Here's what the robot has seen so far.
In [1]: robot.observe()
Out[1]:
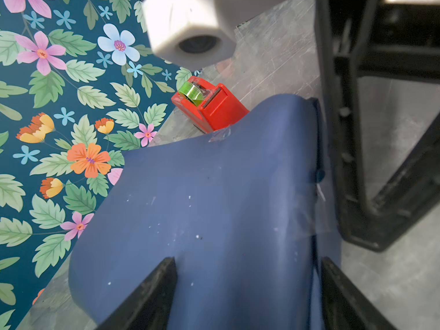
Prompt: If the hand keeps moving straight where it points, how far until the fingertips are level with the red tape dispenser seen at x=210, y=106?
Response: Looks like 18.3cm.

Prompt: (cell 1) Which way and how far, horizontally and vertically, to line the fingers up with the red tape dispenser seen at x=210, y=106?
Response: Move 4.4cm left and 3.3cm up to align with the red tape dispenser seen at x=210, y=106.

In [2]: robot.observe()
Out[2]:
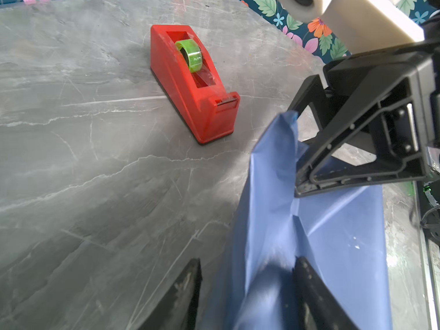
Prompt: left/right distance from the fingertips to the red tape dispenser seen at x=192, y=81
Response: Close to 6.8cm left.

